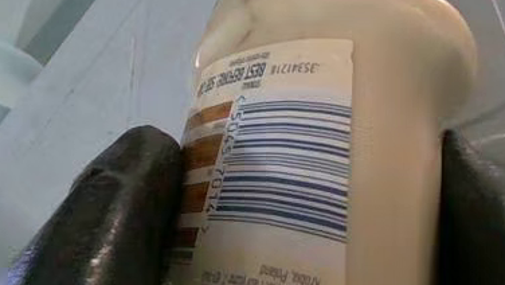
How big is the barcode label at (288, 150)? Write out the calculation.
Actual size ≈ 1.8 cm
Endpoints: (277, 226), (296, 100)
Size in the image = √((296 − 277)² + (226 − 100)²) = 127 px
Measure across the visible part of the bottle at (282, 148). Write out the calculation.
Actual size ≈ 4.1 cm
Endpoints: (184, 132), (440, 174)
Size in the image = √((440 − 184)² + (174 − 132)²) = 259 px
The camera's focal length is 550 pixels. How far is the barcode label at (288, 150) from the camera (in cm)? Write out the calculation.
Depth = focal length × actual size ÷ size in the image = 550 × 1.8 ÷ 127 = 7.8 cm
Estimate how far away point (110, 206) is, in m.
0.071
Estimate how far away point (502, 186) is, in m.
0.071
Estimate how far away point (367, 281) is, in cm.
6.9
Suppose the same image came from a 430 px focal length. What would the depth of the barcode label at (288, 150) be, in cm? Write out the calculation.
Depth = focal length × actual size ÷ size in the image = 430 × 1.8 ÷ 127 = 6.1 cm
